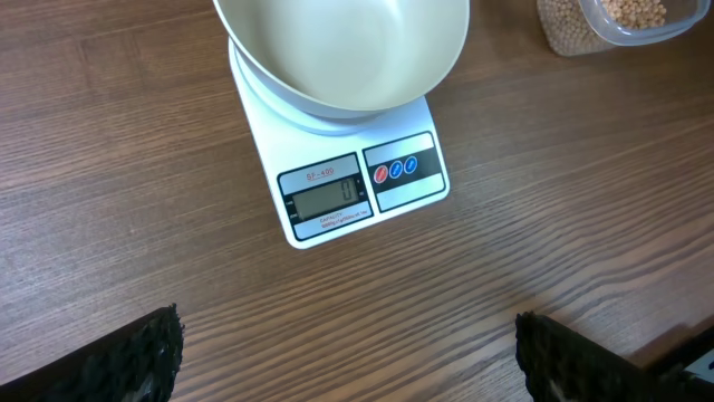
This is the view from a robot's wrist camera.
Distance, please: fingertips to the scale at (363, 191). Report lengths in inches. 8.2
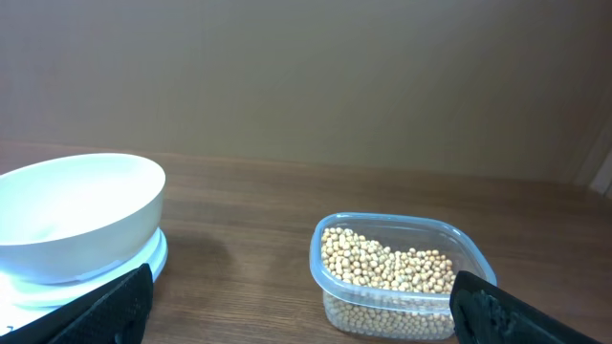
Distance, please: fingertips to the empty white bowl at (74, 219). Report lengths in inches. 14.5
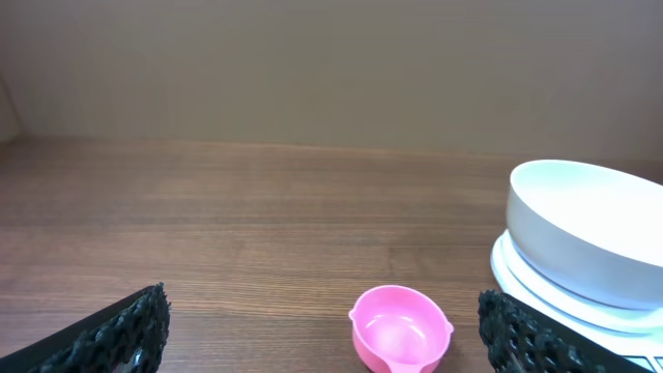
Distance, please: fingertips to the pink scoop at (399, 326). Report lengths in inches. 8.4
